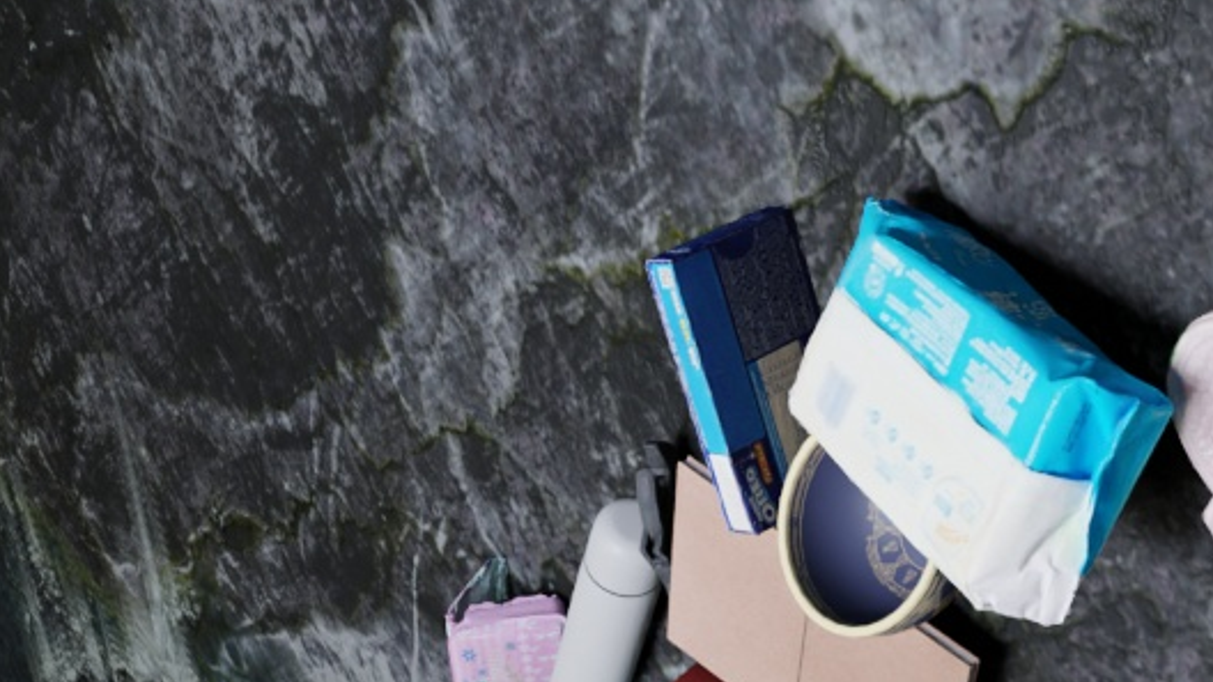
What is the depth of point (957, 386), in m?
0.898
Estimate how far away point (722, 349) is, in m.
1.065
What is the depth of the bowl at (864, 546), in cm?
105.0
